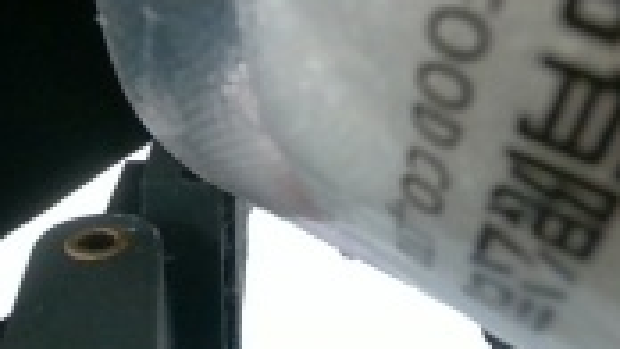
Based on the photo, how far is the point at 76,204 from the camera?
1.274 feet

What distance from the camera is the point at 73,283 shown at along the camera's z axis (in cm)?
7.7

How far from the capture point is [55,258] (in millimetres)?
80

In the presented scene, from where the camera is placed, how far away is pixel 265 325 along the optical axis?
30.3cm
